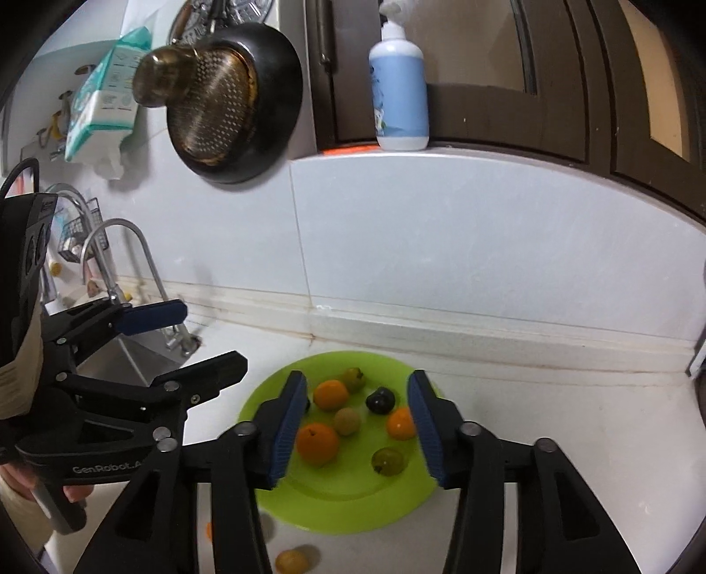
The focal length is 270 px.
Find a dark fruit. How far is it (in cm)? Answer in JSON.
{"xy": [381, 401], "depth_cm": 26.2}
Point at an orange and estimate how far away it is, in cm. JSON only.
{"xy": [317, 441], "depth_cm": 21.6}
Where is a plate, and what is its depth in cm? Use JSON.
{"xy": [342, 497], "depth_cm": 19.4}
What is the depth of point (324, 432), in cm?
22.4
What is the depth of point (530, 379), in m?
0.288
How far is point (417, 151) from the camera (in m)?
0.245
